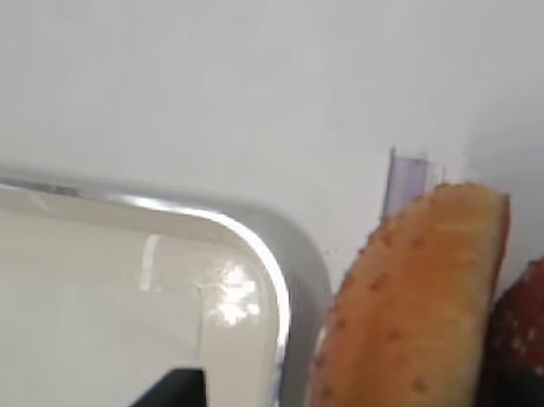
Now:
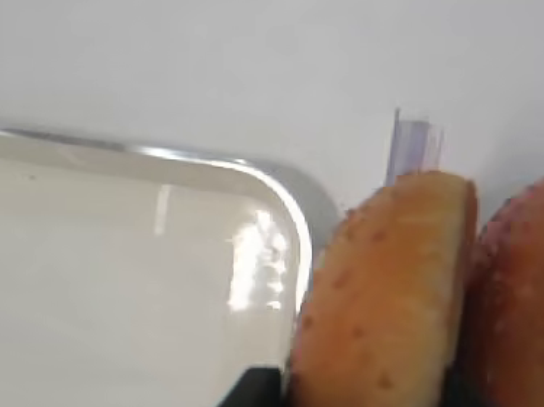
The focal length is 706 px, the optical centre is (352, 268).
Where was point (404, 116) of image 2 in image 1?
[399, 154]
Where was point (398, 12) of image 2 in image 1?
[391, 30]
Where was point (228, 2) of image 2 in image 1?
[194, 18]
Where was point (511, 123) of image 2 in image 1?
[524, 160]
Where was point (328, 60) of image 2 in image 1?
[311, 85]
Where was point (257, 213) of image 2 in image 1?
[229, 263]
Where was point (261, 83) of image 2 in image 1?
[233, 112]
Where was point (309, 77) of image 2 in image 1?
[289, 105]
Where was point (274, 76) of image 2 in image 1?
[249, 103]
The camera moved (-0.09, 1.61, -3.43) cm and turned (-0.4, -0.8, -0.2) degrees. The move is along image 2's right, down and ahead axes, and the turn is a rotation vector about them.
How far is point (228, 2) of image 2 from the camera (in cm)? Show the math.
In image 1: (194, 18)
Lens distortion: small
Without the rotation = (194, 18) rotated by (0.4, 0.8, 0.2) degrees = (205, 13)
Shift in x = 205 - 228 = -23 px
Pixels from centre = 205 - 352 = -147 px
Depth = (focal length * move right - pixels from centre * move ahead) / shift = (706 * (-0.09) - (-147) * (-3.43)) / (-23) = (-63.54 - 504.21) / (-23) = -567.75 / (-23) = 24.7 cm
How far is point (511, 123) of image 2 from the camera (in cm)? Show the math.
In image 1: (524, 160)
Lens distortion: small
Without the rotation = (524, 160) rotated by (0.4, 0.8, 0.2) degrees = (535, 155)
Shift in y = 155 - 123 = 32 px
Pixels from centre = 155 - 268 = -113 px
Depth = (focal length * move down - pixels from centre * move ahead) / shift = (706 * 1.61 - (-113) * (-3.43)) / 32 = (1136.66 - 387.59) / 32 = 749.07 / 32 = 23.4 cm
